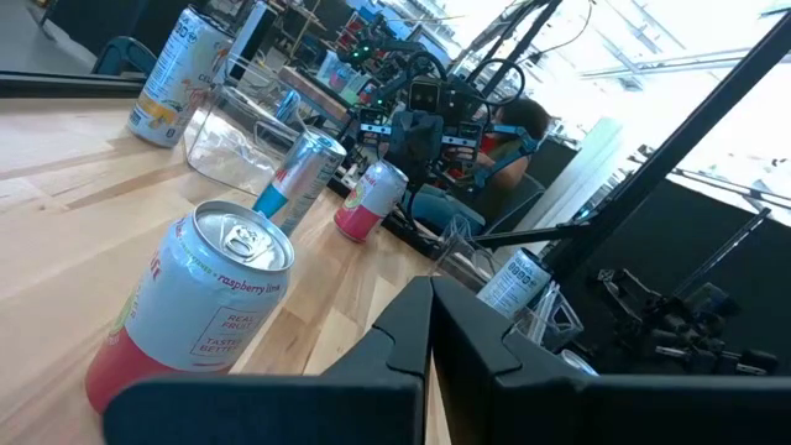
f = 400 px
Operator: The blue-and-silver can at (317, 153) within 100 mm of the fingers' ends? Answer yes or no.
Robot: No
